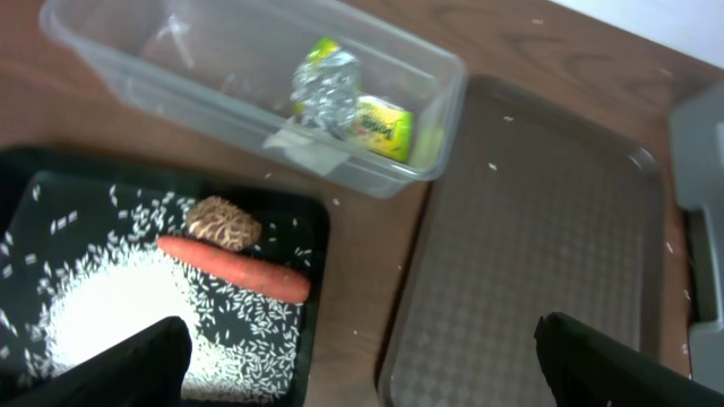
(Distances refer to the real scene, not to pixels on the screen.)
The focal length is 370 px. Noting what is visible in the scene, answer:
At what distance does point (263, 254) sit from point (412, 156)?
17.4cm

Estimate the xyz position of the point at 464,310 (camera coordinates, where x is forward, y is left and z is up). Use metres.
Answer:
(0.373, -0.101, -0.108)

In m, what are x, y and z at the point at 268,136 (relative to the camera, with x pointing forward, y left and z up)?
(0.324, 0.085, 0.060)

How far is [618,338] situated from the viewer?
0.407m

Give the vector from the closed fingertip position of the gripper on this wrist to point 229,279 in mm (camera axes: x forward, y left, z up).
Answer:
(224, 117, -32)

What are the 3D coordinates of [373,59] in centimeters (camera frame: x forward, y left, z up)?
(36.4, -0.9, 14.4)

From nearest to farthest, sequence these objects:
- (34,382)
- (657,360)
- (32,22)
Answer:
(34,382), (32,22), (657,360)

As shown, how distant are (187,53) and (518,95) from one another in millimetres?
390

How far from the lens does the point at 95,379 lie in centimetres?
6.3

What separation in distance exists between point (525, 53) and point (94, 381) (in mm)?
565

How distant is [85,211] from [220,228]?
118 mm

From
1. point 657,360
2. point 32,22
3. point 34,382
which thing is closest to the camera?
point 34,382

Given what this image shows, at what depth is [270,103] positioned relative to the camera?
0.388m

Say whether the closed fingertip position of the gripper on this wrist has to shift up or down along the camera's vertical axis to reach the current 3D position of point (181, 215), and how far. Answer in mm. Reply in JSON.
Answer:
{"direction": "up", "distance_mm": 23}

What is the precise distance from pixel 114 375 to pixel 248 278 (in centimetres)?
25.7

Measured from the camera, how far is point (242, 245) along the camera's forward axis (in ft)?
1.069

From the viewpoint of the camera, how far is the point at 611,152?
0.483 metres

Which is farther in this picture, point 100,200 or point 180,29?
point 180,29

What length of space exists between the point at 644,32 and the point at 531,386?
559 mm

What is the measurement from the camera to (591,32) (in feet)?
1.790

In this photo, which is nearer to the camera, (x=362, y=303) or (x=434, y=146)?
(x=434, y=146)

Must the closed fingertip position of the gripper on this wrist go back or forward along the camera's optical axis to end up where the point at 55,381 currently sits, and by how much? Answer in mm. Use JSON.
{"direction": "back", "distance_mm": 35}

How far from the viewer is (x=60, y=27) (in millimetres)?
265

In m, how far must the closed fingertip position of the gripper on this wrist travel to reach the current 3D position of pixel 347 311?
0.263

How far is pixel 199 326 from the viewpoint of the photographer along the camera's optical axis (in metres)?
0.313

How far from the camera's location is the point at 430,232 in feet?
1.273

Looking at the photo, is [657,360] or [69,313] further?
[657,360]
